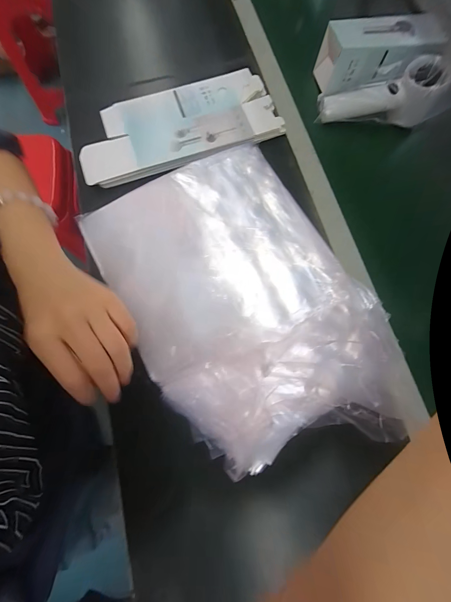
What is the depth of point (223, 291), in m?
0.25
